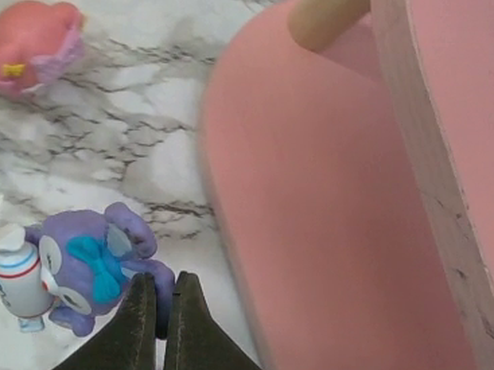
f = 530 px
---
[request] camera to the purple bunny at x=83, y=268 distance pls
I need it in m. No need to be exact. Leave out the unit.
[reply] 0.15
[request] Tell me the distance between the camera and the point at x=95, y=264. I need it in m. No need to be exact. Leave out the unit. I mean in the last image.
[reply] 0.15
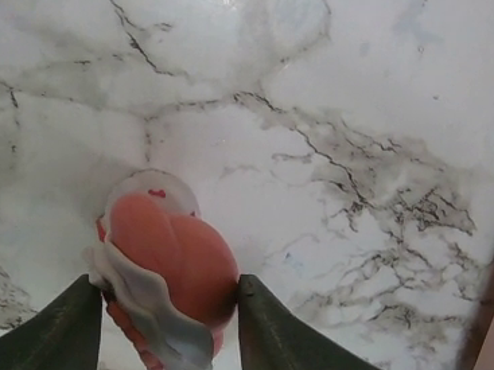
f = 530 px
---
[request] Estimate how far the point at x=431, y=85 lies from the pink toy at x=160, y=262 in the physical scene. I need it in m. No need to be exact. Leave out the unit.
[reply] 0.12
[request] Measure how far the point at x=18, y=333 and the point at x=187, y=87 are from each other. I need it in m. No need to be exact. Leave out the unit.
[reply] 0.09
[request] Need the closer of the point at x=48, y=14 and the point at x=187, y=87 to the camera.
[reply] point at x=48, y=14
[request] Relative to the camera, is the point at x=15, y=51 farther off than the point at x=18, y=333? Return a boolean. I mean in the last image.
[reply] True
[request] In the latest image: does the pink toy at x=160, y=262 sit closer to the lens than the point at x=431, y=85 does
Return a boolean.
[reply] True
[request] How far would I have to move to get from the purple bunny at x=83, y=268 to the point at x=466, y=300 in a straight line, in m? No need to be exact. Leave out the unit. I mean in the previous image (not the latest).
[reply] 0.11
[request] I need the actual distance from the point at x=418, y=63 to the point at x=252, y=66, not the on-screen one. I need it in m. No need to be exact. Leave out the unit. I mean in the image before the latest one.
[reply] 0.18
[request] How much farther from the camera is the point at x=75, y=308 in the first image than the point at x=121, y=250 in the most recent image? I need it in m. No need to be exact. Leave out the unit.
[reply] 0.03
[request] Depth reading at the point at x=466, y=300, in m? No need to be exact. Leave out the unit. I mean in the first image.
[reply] 0.14
